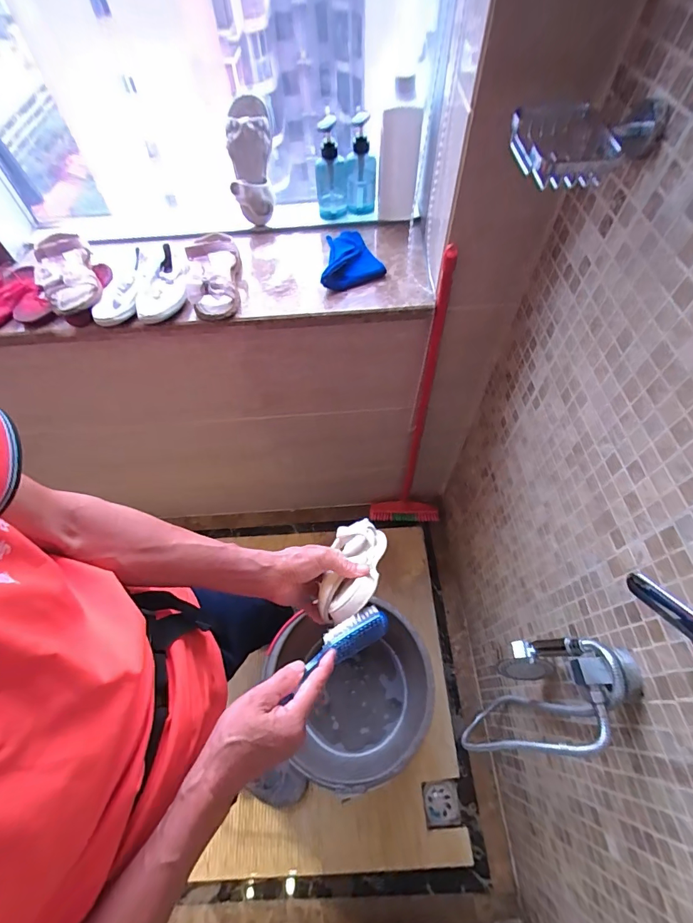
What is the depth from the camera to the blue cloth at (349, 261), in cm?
75.5
